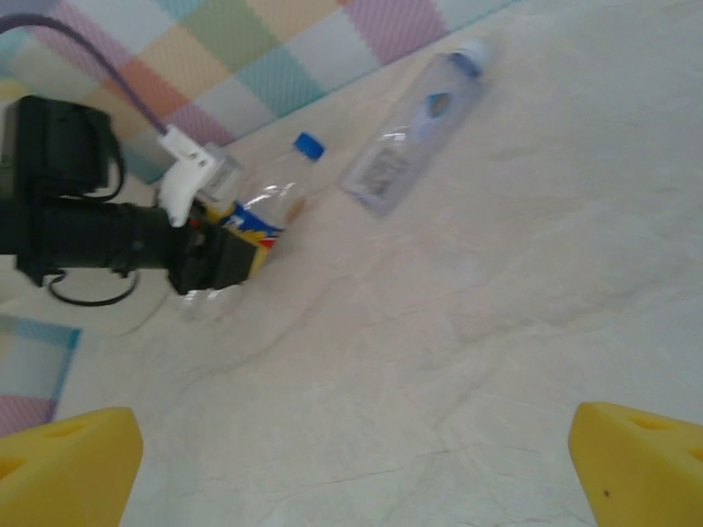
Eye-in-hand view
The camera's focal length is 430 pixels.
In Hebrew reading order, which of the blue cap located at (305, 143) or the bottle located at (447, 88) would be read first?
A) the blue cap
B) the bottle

B)

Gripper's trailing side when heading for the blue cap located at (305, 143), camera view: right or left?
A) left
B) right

B)

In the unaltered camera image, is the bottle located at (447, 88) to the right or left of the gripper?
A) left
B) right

B)

